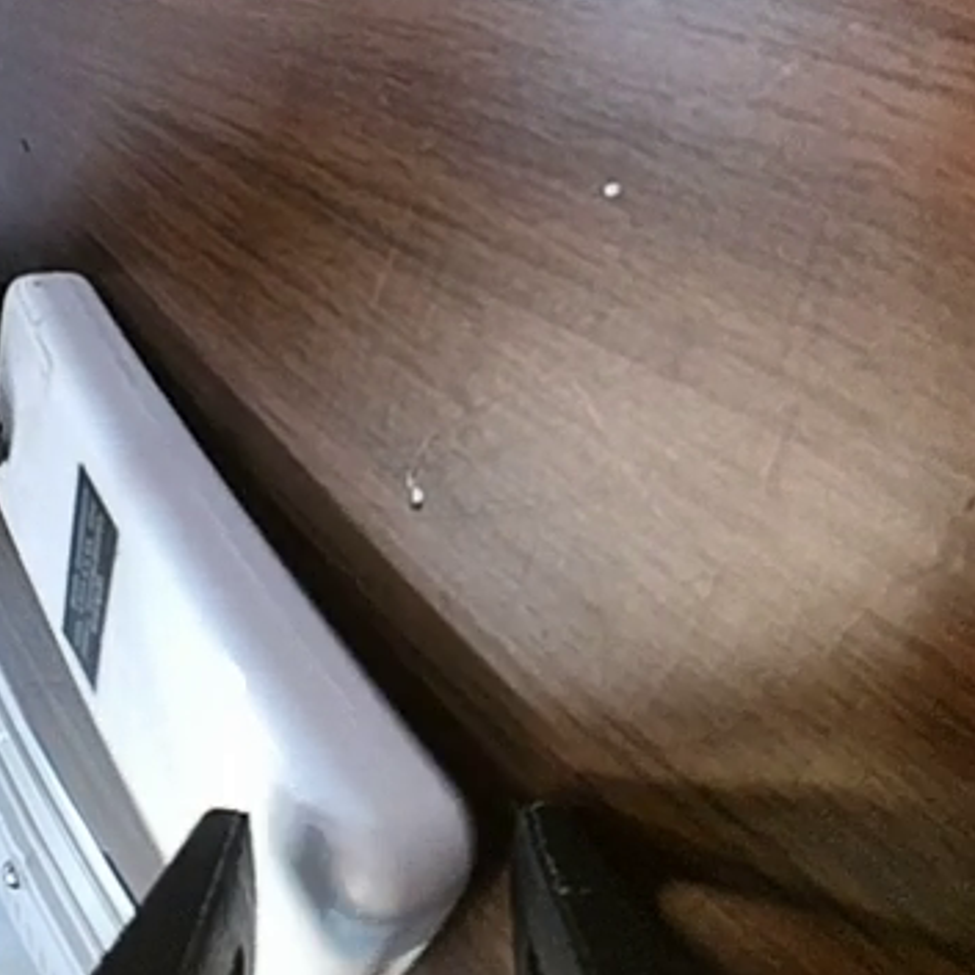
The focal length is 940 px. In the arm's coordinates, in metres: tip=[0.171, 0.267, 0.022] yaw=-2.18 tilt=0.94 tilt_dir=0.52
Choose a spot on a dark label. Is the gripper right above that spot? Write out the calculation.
Dark label: at (95, 534)
Going straight down, the gripper lands at: (384, 852)
Error right in the image ≈ -0.062 m
Error up in the image ≈ 0.025 m
Image right, in the arm's axes = (cos(yaw), sin(yaw)) = (cos(-2.18), sin(-2.18)) = (-0.572, -0.820)
Image up, in the arm's axes = (-sin(yaw), cos(yaw)) = (0.820, -0.572)
Move = error right × image right + error up × image up = -0.062 × (-0.572, -0.820) + 0.025 × (0.820, -0.572) = (0.056, 0.037) m
New position = tip + move = (0.171, 0.267) + (0.056, 0.037) = (0.227, 0.304) m
Length of the move = √(0.056² + 0.037²) = 0.067 m
Lined up (within 0.02 m)? 0.067 ≥ 0.02, so no
